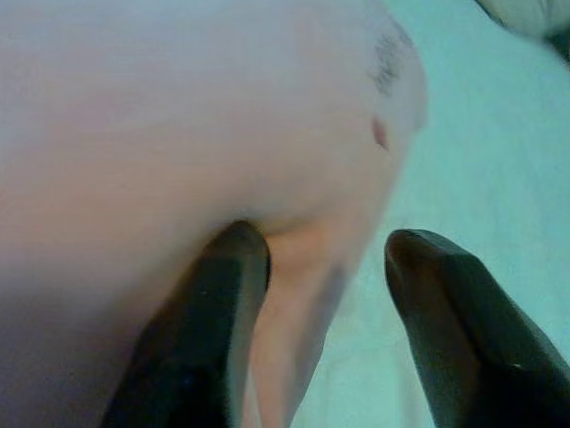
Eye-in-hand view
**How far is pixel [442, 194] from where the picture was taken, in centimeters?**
36.5 cm

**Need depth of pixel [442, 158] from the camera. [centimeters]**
39.7 cm

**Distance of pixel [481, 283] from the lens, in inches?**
2.8 in

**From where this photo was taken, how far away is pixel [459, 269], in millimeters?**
73 mm

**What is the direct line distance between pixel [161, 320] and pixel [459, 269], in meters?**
0.053 m

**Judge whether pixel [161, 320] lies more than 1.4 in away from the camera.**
yep

